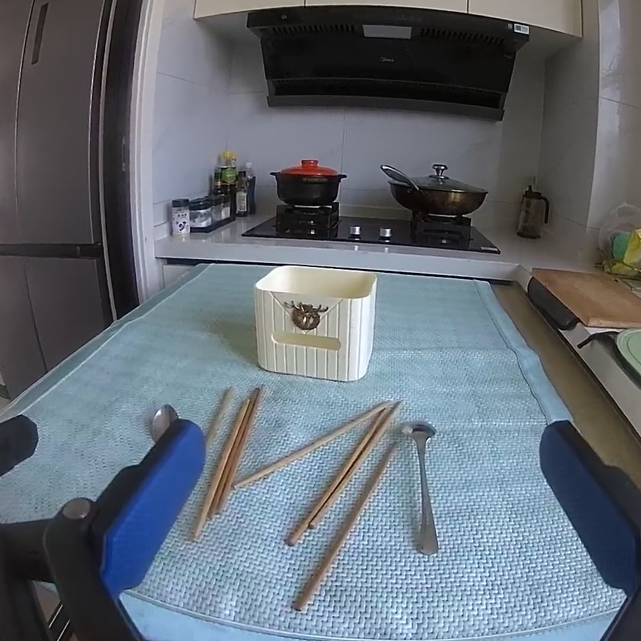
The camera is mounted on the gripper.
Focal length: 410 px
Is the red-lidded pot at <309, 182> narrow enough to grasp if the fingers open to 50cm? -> Yes
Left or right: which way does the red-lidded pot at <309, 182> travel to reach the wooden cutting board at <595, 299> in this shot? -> Right
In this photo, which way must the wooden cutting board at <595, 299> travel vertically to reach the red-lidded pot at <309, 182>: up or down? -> Up
